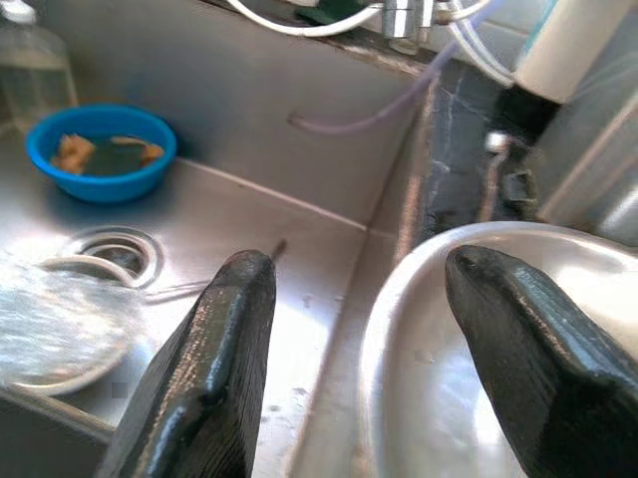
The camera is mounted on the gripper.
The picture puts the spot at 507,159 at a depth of 293 mm.
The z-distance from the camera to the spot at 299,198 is 561 mm.
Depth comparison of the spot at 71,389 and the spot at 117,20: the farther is the spot at 117,20.
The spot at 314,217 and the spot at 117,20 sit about 344 mm from each other.
